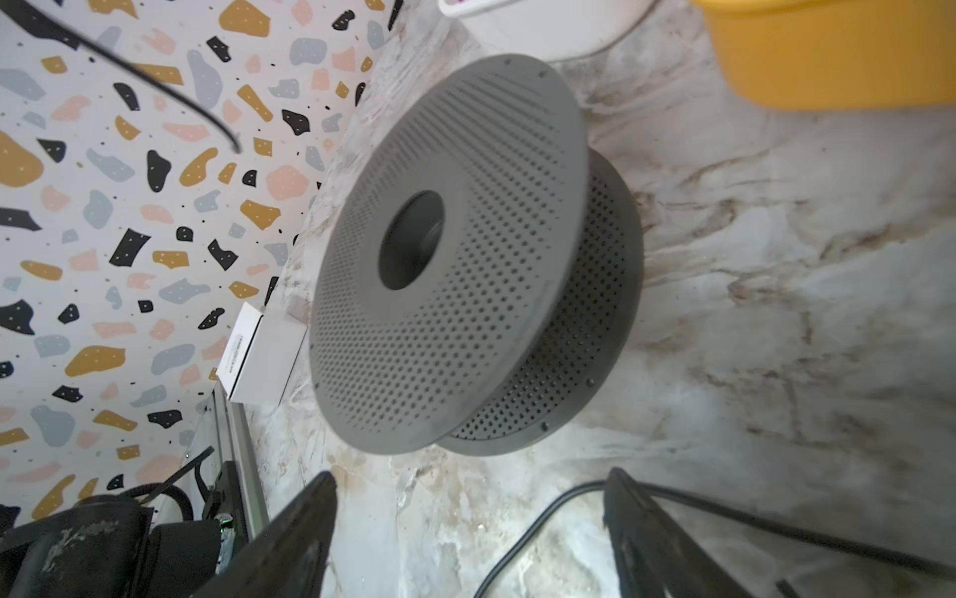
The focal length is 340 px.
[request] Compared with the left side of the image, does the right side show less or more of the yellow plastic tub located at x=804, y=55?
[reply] more
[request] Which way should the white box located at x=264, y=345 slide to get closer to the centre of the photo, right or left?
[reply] right
